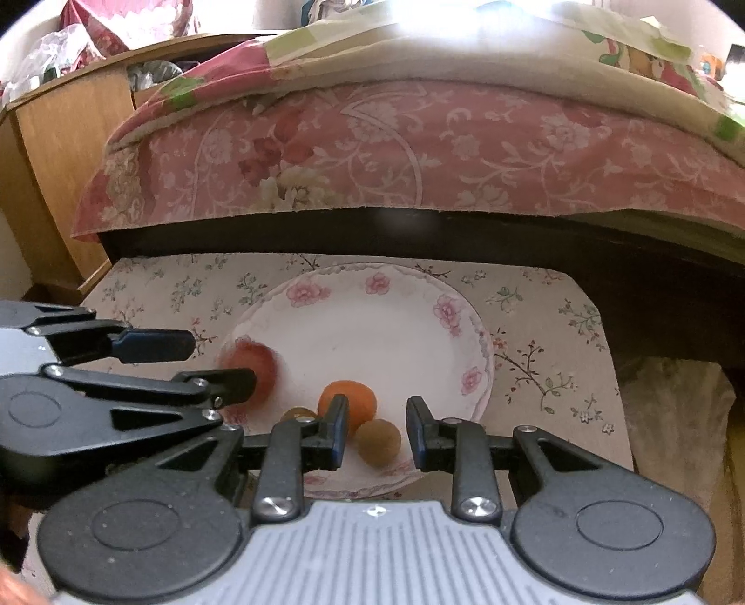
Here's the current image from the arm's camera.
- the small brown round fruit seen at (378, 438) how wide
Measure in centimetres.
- 2.3 cm
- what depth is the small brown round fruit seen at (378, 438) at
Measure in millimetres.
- 170 mm
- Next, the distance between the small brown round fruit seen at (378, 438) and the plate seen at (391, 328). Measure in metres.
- 0.104 m
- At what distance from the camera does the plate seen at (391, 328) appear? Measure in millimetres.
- 258 mm
